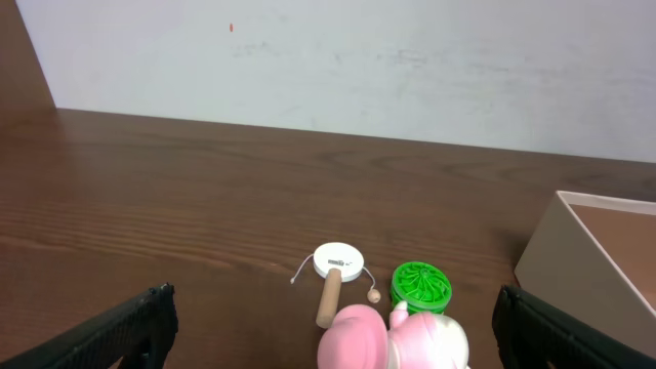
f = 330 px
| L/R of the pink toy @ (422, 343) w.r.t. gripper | Right |
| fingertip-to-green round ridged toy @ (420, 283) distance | 21.7cm |
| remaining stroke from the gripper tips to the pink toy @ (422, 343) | 8.3cm |
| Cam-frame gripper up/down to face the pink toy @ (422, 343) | Down |
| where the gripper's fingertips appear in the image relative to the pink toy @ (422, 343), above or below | Above |
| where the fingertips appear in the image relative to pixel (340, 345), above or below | Above |
